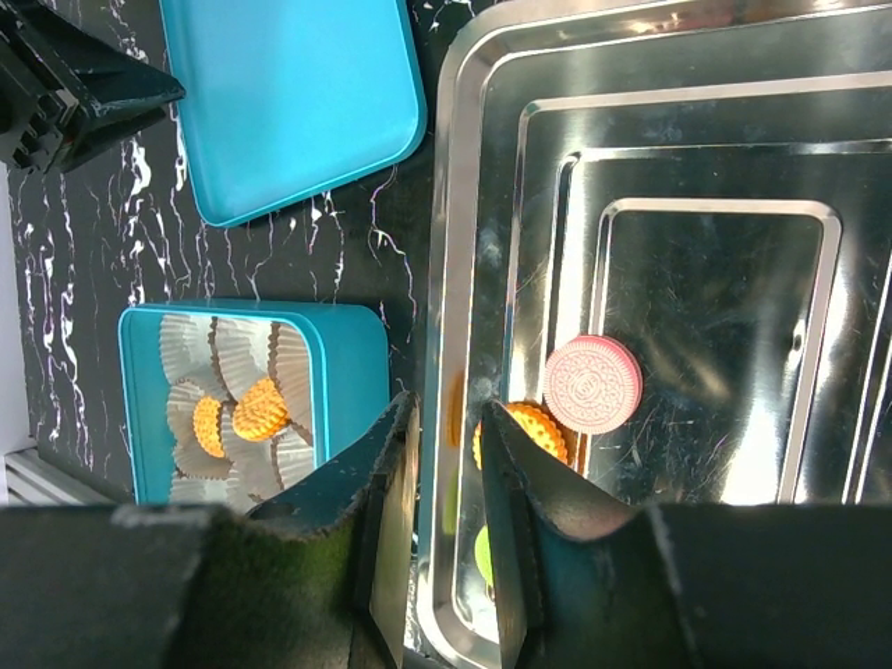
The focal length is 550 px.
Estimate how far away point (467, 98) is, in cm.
26.4
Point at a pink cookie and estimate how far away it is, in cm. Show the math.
Pixel: (593, 386)
Opposite edges: (544, 384), (643, 384)
Span in pixels = 643 − 544 = 99 px
True span ≈ 4.5 cm
Depth = focal length × true span / span in pixels = 550 × 4.5 / 99 = 25.0 cm
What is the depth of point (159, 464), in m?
0.39
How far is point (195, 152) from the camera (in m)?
0.37
